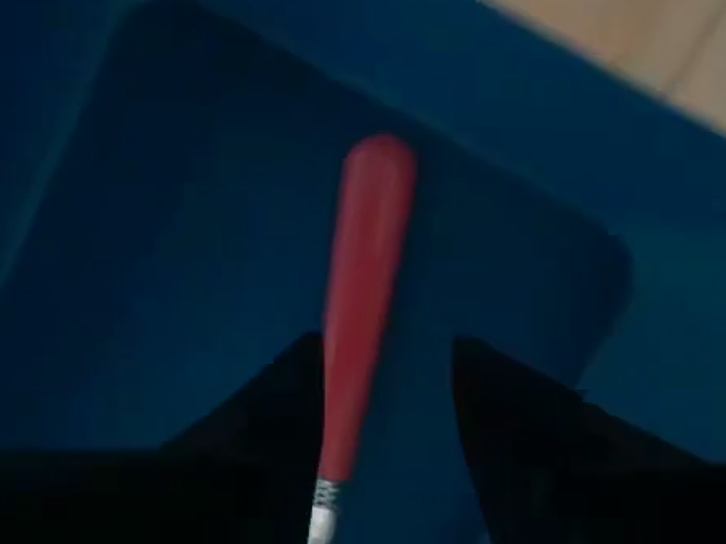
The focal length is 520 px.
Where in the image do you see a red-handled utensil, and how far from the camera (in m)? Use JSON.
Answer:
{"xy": [363, 284], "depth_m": 0.143}

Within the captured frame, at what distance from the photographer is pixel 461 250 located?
149 millimetres

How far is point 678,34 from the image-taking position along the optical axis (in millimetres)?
145

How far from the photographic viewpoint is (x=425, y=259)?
0.490ft

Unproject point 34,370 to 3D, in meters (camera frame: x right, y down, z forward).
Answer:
(-0.099, 0.030, 0.154)

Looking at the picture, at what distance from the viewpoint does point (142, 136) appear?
145 mm

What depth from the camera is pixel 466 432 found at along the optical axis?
0.320 feet

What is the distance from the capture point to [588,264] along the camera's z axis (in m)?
0.149

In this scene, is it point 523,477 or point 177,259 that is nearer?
point 523,477

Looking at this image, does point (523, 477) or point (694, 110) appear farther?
point (694, 110)

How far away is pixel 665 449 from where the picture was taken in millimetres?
64

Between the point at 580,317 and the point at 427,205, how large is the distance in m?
0.055

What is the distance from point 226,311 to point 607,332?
0.111 meters

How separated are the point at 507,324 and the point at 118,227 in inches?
4.56

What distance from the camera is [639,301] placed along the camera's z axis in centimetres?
15.1

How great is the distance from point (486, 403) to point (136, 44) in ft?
0.429

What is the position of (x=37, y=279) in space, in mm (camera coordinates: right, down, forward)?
(-95, 2, 150)

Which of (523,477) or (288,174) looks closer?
(523,477)
